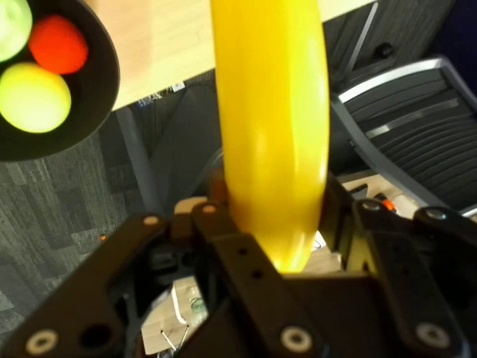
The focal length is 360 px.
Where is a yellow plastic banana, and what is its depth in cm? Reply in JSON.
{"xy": [272, 77], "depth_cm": 12.1}
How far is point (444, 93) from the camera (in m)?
1.291
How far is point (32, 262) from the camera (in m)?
2.163
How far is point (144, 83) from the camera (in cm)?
39.3
